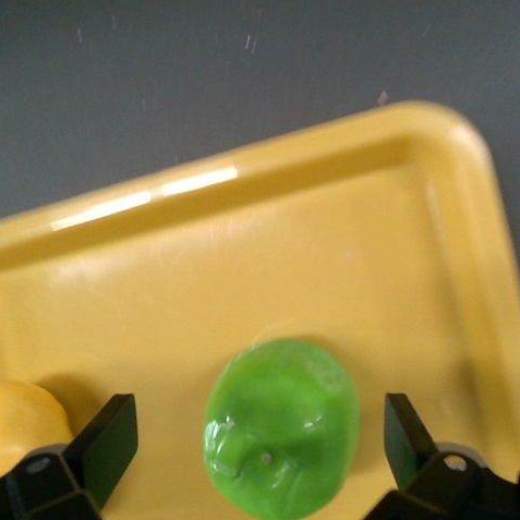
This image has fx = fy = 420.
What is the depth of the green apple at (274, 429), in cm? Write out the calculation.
True span: about 7.1 cm
Opposite edges: (204, 429), (359, 429)
Span in the image = 359 - 204 = 155 px
Depth = focal length * true span / span in the image = 420 * 7.1 / 155 = 19.2 cm
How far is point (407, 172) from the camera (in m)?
0.220
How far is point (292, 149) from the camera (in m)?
0.206
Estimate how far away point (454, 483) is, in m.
0.097
